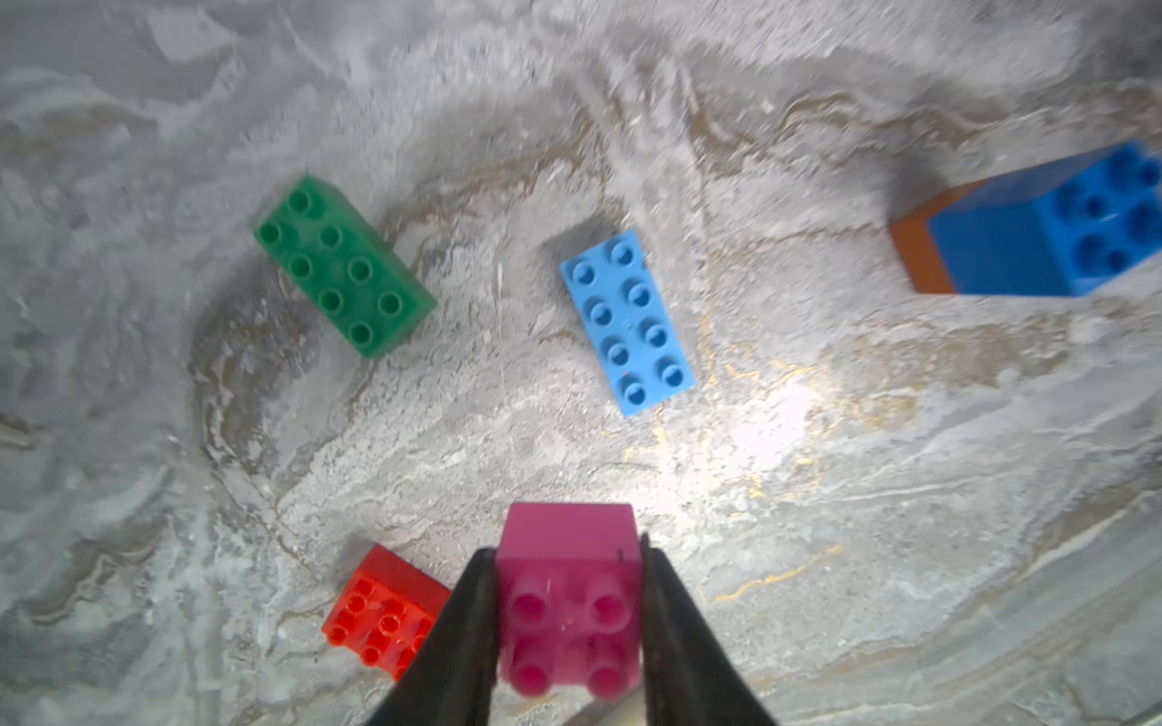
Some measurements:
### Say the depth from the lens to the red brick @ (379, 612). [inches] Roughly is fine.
7 in

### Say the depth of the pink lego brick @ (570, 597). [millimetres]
81 mm

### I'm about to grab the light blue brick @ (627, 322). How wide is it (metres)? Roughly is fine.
0.03 m

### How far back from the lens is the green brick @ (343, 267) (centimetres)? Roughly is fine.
16 cm

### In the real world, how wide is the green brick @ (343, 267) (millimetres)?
35 mm

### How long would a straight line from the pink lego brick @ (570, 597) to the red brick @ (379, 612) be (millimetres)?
136 mm

